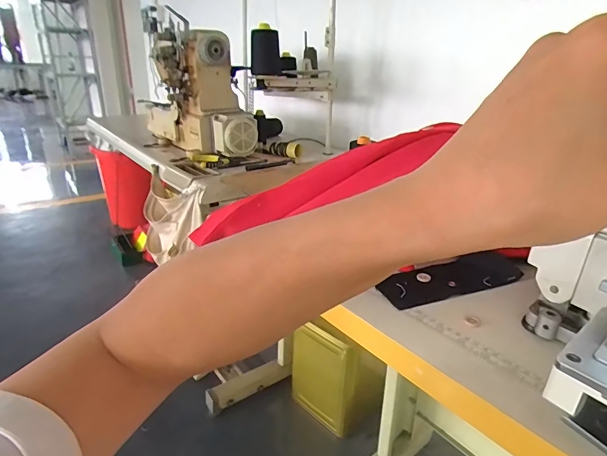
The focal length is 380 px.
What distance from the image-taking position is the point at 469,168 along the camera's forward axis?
0.139 m

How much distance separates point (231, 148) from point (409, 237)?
902 millimetres

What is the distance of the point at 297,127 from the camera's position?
1454mm

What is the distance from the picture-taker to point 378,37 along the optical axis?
1.067 m

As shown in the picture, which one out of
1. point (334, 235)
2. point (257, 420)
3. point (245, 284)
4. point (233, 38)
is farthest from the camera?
point (233, 38)

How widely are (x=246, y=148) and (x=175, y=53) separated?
11.79 inches

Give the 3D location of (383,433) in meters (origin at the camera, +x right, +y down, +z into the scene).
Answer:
(0.194, 0.499, 0.932)

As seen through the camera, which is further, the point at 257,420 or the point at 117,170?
the point at 117,170

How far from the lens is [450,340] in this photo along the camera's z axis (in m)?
0.398

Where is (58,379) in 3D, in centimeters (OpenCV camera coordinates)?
(-13.2, 8.1, 20.6)

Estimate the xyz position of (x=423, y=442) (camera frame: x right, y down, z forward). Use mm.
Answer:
(317, 565, 1012)

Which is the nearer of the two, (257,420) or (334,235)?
(334,235)

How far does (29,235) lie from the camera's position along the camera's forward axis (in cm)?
234.3

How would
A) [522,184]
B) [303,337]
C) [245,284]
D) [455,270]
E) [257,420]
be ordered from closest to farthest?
[522,184], [245,284], [455,270], [303,337], [257,420]

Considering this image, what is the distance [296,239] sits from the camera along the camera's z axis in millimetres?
176

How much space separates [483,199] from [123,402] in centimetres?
21.2

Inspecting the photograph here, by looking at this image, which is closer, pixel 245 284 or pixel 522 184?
pixel 522 184

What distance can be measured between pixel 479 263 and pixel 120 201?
2110 mm

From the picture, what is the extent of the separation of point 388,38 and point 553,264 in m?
0.858

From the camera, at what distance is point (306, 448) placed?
1.552 meters

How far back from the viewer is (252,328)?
205mm

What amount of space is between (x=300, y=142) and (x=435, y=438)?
879 mm

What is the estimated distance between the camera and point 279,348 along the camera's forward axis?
1.248 m
